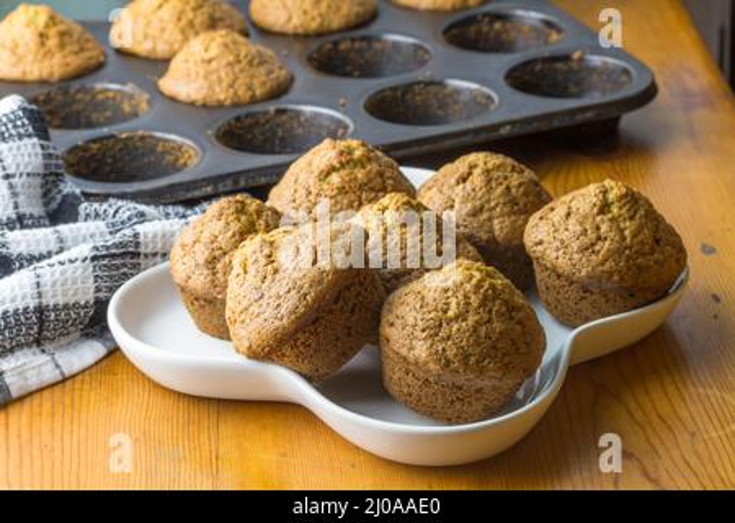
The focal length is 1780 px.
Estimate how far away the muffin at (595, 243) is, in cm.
71.6
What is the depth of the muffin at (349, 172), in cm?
74.3
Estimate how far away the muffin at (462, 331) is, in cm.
66.6
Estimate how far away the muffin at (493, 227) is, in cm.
74.7
